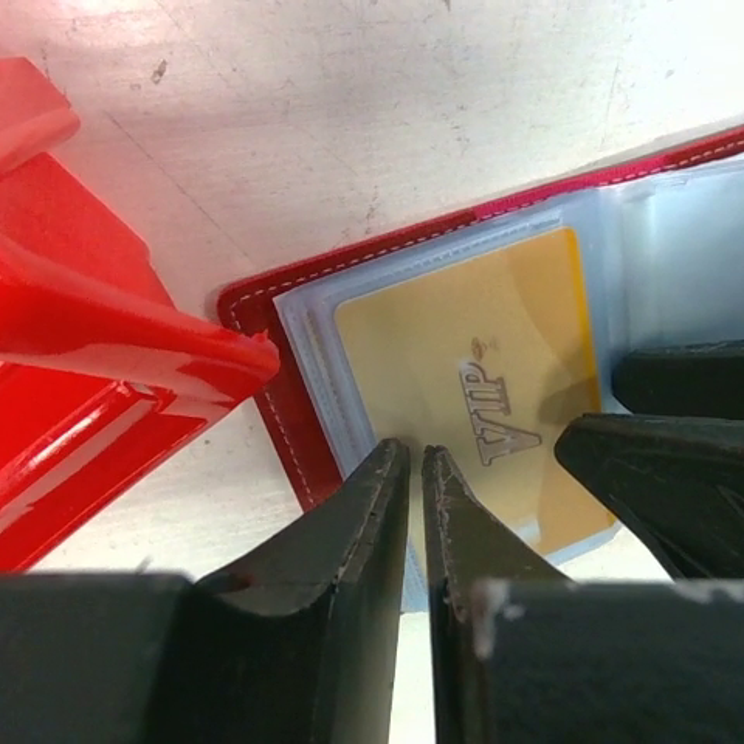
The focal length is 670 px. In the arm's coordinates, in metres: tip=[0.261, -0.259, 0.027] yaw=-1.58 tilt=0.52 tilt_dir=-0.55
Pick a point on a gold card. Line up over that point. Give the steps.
Gold card: at (465, 340)
Where the gripper would land: (395, 418)
Error right in the picture: about 0.014 m
Error up in the picture: about 0.024 m
Picture right, in the arm's axes = (cos(yaw), sin(yaw)) = (cos(-1.58), sin(-1.58)) = (-0.009, -1.000)
Picture up, in the arm's axes = (-sin(yaw), cos(yaw)) = (1.000, -0.009)
Move = error right * picture right + error up * picture up = 0.014 * (-0.009, -1.000) + 0.024 * (1.000, -0.009) = (0.024, -0.014) m
New position = tip + move = (0.261, -0.259) + (0.024, -0.014) = (0.285, -0.273) m
Distance to move = sqrt(0.024^2 + (-0.014)^2) = 0.028 m
Already lined up (within 0.02 m)? 0.028 >= 0.02, so no
